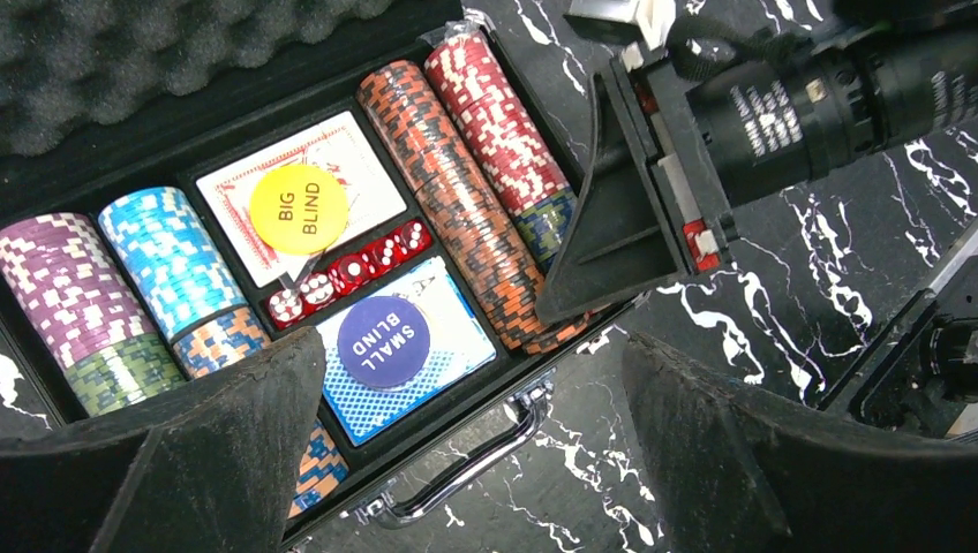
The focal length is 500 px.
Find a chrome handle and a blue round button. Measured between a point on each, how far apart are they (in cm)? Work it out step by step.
Chrome handle: at (396, 515), depth ≈ 27.1 cm
Blue round button: at (385, 334), depth ≈ 25.7 cm
Offset in the image plane ≈ 10.0 cm
Depth offset = 27.1 - 25.7 = 1.4 cm
Straight-line distance = √(offset in the image plane² + depth offset²) = √(10.0² + 1.4²) = 10.1 cm
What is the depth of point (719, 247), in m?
0.193
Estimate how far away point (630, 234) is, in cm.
22.7
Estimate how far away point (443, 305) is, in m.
0.276
